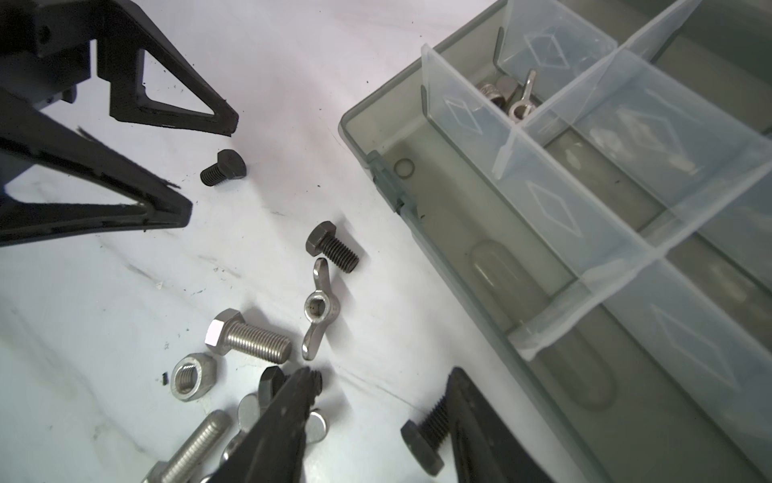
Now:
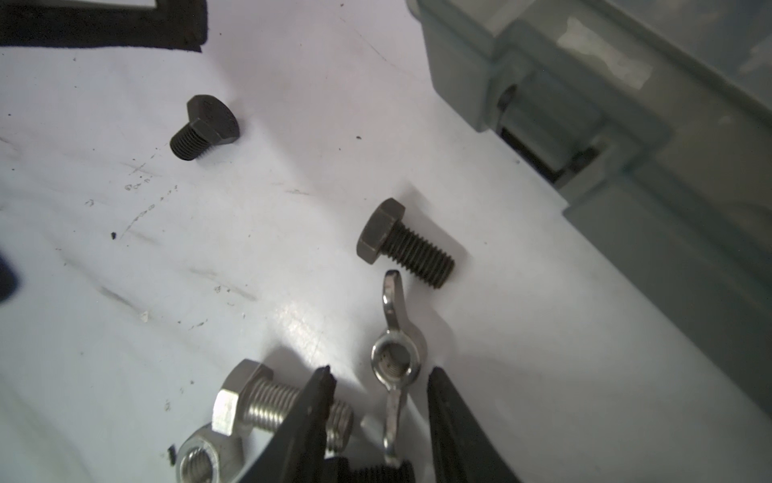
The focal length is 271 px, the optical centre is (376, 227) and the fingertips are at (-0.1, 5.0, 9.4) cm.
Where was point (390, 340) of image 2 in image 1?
[315, 296]
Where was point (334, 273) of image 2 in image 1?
[292, 263]
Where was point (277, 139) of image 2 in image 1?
[270, 180]
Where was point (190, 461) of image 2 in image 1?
[182, 371]
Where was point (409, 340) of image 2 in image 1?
[326, 296]
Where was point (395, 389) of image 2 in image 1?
[315, 322]
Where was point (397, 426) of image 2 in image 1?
[310, 341]
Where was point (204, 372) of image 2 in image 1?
[197, 323]
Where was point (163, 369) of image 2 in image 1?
[167, 321]
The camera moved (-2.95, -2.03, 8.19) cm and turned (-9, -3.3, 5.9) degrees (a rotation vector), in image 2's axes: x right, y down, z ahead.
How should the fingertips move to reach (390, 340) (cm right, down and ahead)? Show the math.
Match in image 1: (315, 296)
Lens distortion: small
With the camera's turn undone = (315, 296) rotated by (9, 3.3, -5.9) degrees = (338, 256)
Disparity in y = 256 - 340 = -84 px
Pixels from centre = 256 - 227 = 29 px
Depth = (focal length · move down - pixels from centre · move ahead) / disparity = (271 · (-2.03) - 29 · 8.19) / (-84) = (-550.13 - 237.51) / (-84) = -787.64 / (-84) = 9.4 cm
Right of the camera ≈ 0.5 cm
Down from the camera ≈ 3.7 cm
From the fingertips = (right, down, depth) - fingertips = (0.5, 3.7, 9.4) - (-0.1, 5.0, 9.4) = (0.6, -1.3, 0.0) cm
If I closed now, would that point be between the fingertips? maybe
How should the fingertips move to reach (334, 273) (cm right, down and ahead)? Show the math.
Match in image 1: (292, 263)
Lens distortion: small
With the camera's turn undone = (292, 263) rotated by (9, 3.3, -5.9) degrees = (311, 227)
Disparity in y = 227 - 273 = -46 px
Pixels from centre = 227 - 227 = 0 px
Depth = (focal length · move down - pixels from centre · move ahead) / disparity = (271 · (-2.03) - 0 · 8.19) / (-46) = (-550.13 - 0) / (-46) = -550.13 / (-46) = 12.0 cm
Right of the camera = (x - centre x) · depth / focal length = (334 - 376) · 12.0 / 271 = -1.9 cm
Down from the camera = (y - centre y) · depth / focal length = (273 - 227) · 12.0 / 271 = 2.0 cm
From the fingertips = (right, down, depth) - fingertips = (-1.9, 2.0, 12.0) - (-0.1, 5.0, 9.4) = (-1.8, -3.0, 2.6) cm
If I closed now, would that point be between the fingertips? no
